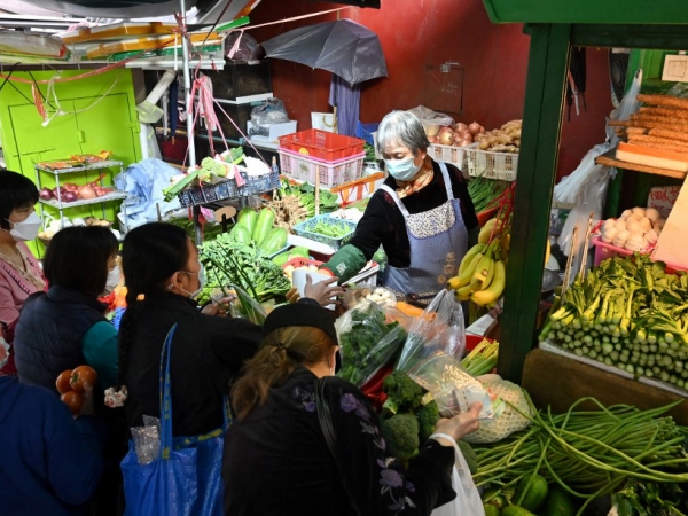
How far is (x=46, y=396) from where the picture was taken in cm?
204

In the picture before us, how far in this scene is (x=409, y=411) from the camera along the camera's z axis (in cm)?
205

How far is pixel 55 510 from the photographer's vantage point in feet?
6.93

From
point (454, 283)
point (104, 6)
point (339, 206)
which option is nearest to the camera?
point (454, 283)

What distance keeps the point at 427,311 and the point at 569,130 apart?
13.4 ft

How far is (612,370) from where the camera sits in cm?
215

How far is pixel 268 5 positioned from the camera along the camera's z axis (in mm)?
8864

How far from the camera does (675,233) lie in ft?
10.0

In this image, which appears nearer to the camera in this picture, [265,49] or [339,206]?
[339,206]

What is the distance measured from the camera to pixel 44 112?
695 cm

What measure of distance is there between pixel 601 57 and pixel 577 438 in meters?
4.58

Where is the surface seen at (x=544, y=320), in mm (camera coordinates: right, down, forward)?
(910, 284, 2479)

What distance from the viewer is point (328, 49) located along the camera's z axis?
23.9 ft

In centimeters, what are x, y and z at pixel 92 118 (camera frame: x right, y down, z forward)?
(-392, -218, 886)

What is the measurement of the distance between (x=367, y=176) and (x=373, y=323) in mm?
4488

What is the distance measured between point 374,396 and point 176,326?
0.88 metres

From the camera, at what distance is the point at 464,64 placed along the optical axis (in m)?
6.73

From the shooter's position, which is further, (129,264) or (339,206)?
(339,206)

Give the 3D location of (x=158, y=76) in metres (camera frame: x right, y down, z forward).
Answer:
(-3.04, -2.99, 9.29)

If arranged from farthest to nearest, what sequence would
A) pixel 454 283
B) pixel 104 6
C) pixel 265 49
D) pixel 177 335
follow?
1. pixel 265 49
2. pixel 104 6
3. pixel 454 283
4. pixel 177 335

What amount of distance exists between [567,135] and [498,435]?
15.0 ft

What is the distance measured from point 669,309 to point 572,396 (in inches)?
20.1

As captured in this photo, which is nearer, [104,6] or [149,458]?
[149,458]
